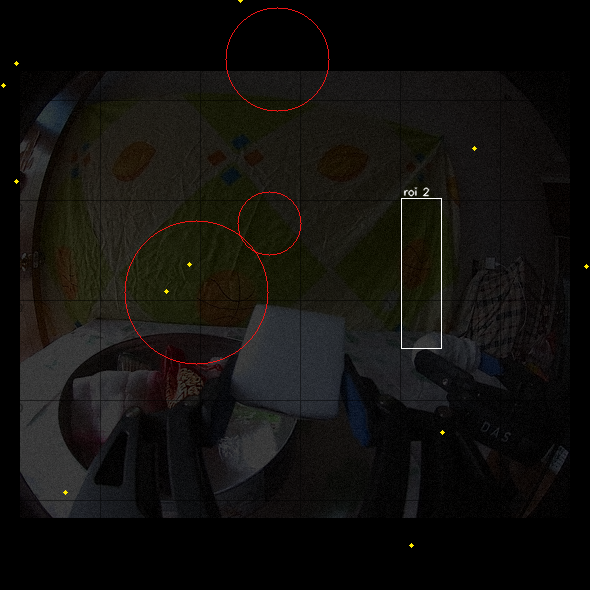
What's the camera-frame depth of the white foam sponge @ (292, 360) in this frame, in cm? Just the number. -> 10.1
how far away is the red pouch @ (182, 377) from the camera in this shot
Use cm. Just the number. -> 18.0
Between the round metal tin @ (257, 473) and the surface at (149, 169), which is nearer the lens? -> round metal tin @ (257, 473)
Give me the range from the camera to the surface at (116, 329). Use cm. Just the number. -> 41.4
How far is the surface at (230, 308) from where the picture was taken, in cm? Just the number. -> 49.8
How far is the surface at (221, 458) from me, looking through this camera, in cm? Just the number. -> 14.3
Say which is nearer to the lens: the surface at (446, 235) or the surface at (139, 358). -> surface at (139, 358)
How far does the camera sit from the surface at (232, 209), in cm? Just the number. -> 42.8
